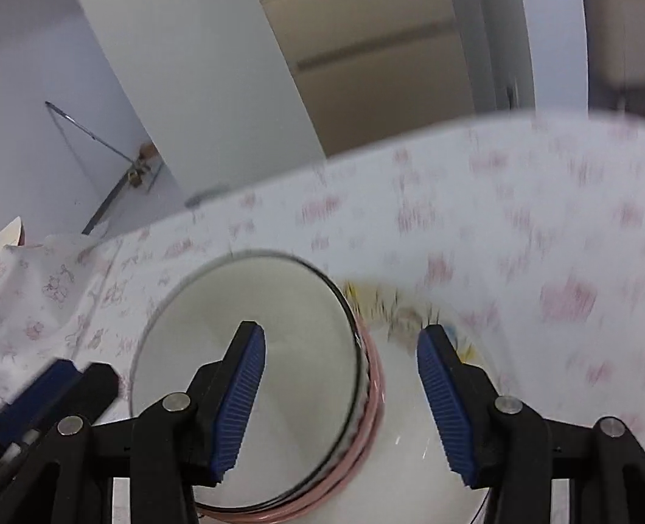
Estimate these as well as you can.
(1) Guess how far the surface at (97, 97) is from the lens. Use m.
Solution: Approximately 2.708 m.
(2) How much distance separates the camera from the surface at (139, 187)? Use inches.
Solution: Approximately 112.3 in.
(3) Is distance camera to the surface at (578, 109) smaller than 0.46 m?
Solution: No.
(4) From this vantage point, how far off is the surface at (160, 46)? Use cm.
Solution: Approximately 138.8 cm.
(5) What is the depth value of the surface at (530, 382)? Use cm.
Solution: Approximately 20.0 cm.
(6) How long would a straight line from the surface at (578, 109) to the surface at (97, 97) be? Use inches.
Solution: Approximately 140.0 in.
